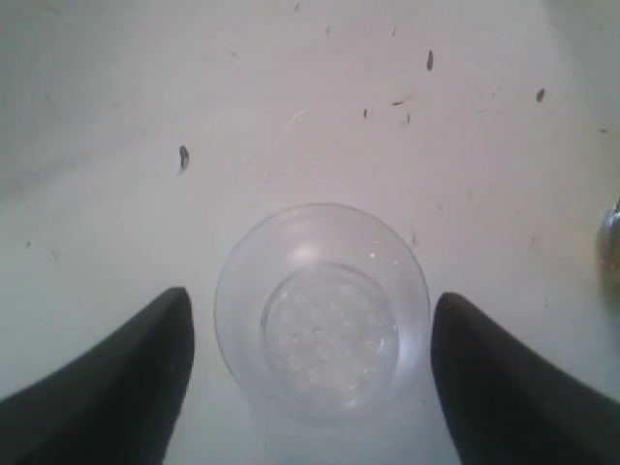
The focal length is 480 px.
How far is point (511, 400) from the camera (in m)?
0.075
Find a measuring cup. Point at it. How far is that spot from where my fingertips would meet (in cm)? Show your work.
Where the fingertips would meet: at (314, 345), depth ≈ 12.0 cm
Measuring cup: at (321, 311), depth ≈ 20.7 cm
Forward = object depth − fingertip depth = 20.7 − 12.0 = 8.7 cm
Right of the fingertips ≈ 0.4 cm
Down from the fingertips ≈ 1.0 cm
Straight-line distance = √(forward² + right² + down²) = √(8.7² + 0.4² + 1.0²) = 8.8 cm
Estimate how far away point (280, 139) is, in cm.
21.1
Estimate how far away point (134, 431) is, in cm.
7.7
